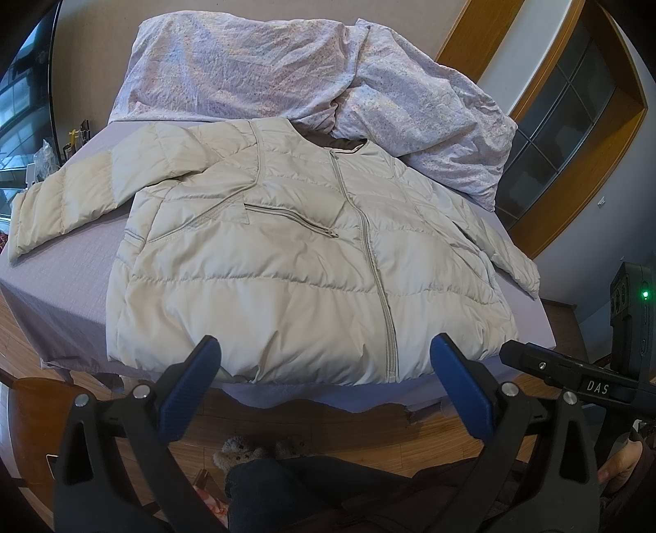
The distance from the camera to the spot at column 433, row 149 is 641 millimeters.
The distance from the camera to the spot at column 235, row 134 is 425 millimeters.
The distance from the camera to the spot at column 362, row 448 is 869 millimeters.
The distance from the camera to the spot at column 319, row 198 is 342 millimeters.
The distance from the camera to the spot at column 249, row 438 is 772 millimeters.
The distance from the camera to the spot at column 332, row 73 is 510 millimeters.
